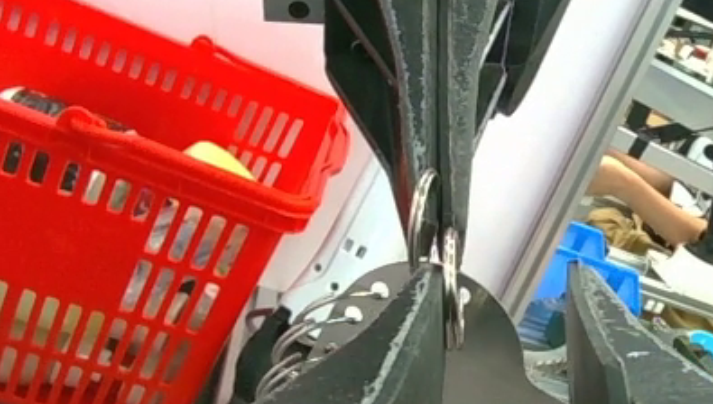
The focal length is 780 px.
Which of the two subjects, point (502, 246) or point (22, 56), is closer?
point (22, 56)

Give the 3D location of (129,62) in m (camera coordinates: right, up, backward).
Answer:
(-0.212, 0.135, -0.800)

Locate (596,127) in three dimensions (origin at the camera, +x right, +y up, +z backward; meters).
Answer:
(0.266, 0.083, -0.835)

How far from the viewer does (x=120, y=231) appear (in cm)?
54.3

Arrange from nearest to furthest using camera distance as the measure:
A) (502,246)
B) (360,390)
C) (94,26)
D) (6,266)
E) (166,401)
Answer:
(360,390) → (6,266) → (166,401) → (94,26) → (502,246)

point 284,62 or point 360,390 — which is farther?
point 284,62

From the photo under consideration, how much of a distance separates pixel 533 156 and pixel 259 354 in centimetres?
42.7

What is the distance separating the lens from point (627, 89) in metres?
0.819

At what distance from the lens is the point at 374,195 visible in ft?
1.747

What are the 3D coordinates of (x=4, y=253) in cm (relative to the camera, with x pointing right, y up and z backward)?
(-22.1, -3.3, -55.6)

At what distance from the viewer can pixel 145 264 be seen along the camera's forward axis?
22.31 inches

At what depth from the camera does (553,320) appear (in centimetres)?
100.9

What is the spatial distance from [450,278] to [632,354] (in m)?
0.059

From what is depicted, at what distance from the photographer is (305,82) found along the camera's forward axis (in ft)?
2.730

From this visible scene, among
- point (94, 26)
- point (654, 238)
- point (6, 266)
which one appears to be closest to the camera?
point (6, 266)

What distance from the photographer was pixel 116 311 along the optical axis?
569 mm

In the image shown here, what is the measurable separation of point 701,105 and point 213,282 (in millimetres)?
659

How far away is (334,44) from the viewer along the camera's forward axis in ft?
0.730

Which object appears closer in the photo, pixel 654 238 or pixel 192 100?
pixel 192 100

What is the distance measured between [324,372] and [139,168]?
17.21 inches

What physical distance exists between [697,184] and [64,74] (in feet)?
2.381

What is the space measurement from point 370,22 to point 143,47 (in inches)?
24.93

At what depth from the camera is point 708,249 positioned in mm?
1453
